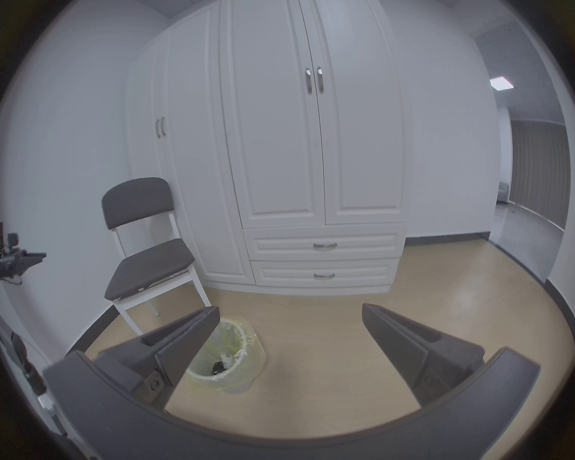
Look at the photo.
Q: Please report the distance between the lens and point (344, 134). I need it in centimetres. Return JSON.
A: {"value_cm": 52.9}
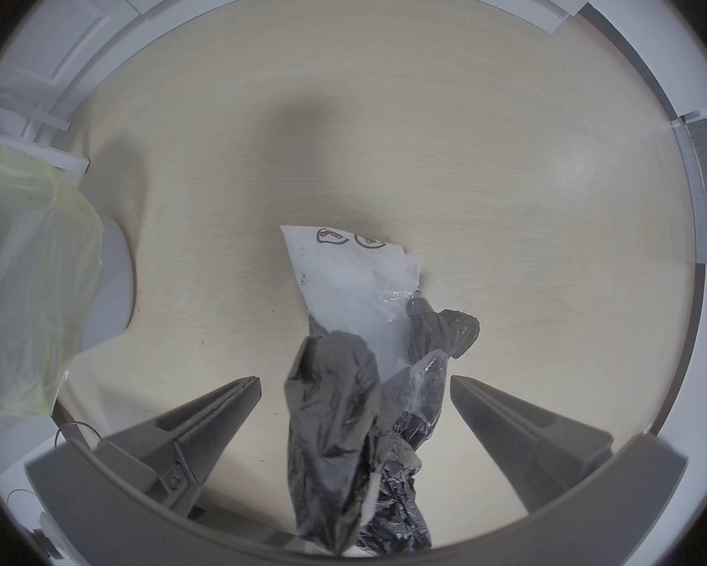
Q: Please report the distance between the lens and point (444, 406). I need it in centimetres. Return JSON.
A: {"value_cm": 20.9}
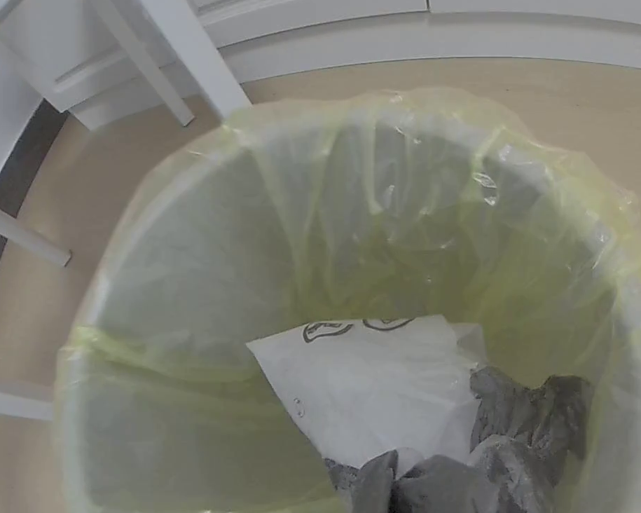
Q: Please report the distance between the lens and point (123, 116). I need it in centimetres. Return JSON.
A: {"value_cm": 78.9}
